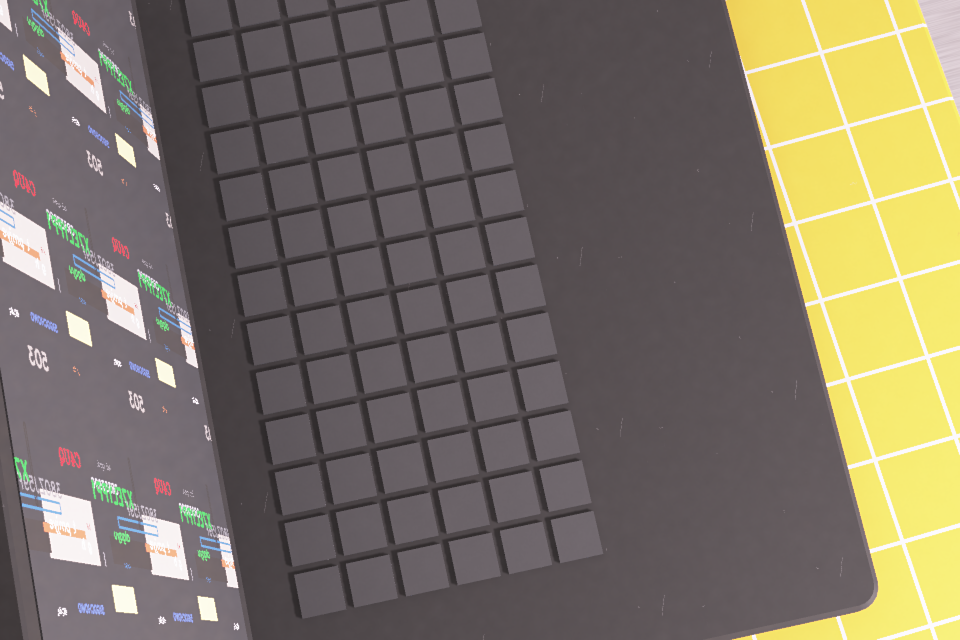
Tell me how far into the scene the surface at (77, 238) sits, measured from the camera. Report lengths in centimetres. -> 55.1 centimeters
In three-dimensional space, how far apart are the surface at (552, 134) and the laptop at (403, 329) (centimetres)? -> 9.5 centimeters
What's the camera's distance to the laptop at (403, 329) (centimetres)? -> 66.7 centimeters
Are the camera and the surface at (158, 597) separated by more than 100 centimeters? -> No
Which is the far one, the surface at (367, 232) or the surface at (111, 361)? -> The surface at (367, 232)
